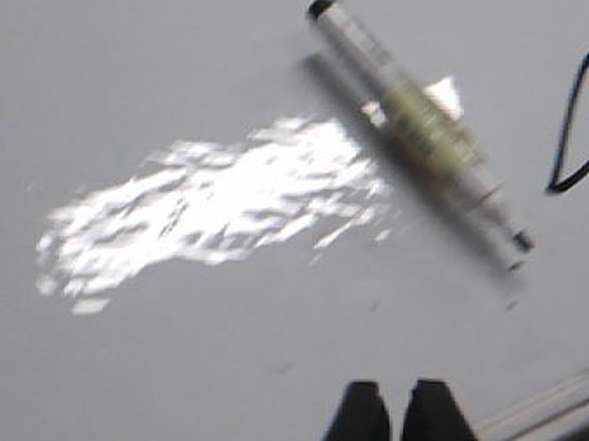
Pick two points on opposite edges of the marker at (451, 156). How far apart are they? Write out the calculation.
Actual size ≈ 12.7 cm
Edges: (307, 10), (533, 239)
Size in the image = √((533 − 307)² + (239 − 10)²) = 322 px
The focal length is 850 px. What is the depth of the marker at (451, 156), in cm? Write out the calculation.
Depth = focal length × actual size / size in the image = 850 × 12.7 / 322 = 33.5 cm
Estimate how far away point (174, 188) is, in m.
0.308
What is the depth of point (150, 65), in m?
0.328
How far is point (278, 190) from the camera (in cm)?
31.8
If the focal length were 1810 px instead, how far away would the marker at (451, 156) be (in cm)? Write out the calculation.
Depth = focal length × actual size / size in the image = 1810 × 12.7 / 322 = 71.4 cm
